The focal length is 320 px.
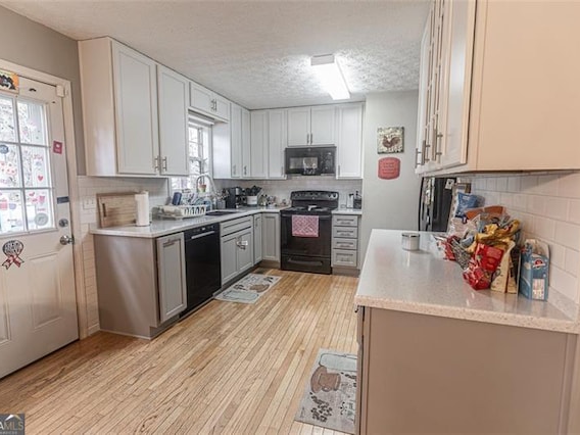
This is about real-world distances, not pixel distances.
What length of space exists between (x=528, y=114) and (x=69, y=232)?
2.97 m

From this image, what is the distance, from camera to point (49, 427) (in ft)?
5.57

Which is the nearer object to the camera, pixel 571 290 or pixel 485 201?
pixel 571 290

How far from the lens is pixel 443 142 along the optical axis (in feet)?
4.43

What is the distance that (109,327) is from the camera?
275 centimetres

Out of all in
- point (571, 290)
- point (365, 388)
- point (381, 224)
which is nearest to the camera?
point (571, 290)

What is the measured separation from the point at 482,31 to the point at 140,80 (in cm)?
266

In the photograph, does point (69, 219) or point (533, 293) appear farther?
point (69, 219)

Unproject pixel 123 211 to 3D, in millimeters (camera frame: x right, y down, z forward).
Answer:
(-1568, -52, 2951)

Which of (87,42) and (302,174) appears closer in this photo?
(87,42)

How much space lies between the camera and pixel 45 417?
1.77 m

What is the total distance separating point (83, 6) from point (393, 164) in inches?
133

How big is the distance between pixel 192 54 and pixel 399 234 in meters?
2.36

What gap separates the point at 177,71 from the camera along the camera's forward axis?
319 cm

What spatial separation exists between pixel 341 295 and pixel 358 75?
2.42m

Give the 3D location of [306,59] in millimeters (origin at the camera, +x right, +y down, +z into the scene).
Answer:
(151, -1419, 2839)

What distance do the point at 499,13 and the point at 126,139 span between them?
8.55ft

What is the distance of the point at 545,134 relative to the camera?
980 millimetres

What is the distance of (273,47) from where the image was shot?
102 inches

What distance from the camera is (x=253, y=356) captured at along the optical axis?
2.41 metres

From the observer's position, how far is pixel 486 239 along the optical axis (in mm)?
1240

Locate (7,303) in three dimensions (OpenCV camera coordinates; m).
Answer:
(-1.89, 0.58, 2.10)

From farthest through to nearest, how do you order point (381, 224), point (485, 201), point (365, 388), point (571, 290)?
point (381, 224) → point (485, 201) → point (365, 388) → point (571, 290)
